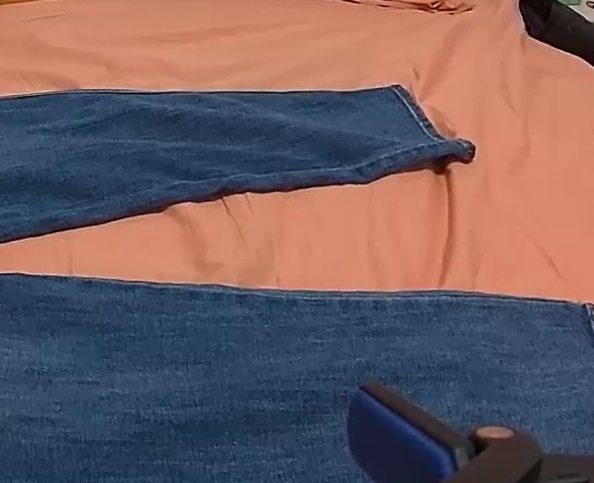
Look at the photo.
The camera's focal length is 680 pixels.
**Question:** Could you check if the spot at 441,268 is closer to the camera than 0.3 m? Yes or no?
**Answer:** no

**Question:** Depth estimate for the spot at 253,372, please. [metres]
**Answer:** 0.448 m

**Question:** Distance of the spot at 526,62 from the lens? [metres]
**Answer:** 0.965 m

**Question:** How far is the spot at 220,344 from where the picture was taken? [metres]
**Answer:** 0.464 m

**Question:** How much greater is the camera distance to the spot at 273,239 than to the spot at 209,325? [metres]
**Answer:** 0.097 m

